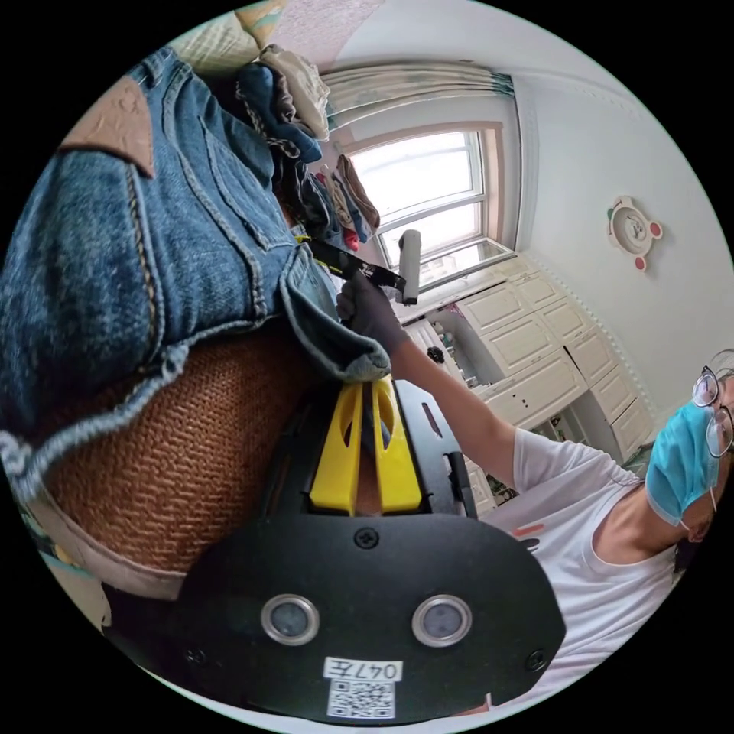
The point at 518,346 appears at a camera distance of 235.9 cm.
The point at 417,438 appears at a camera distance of 8.2 cm.
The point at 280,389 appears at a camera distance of 17.7 cm.
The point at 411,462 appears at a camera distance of 7.4 cm.
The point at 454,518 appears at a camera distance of 5.0 cm.
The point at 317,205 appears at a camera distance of 56.4 cm.
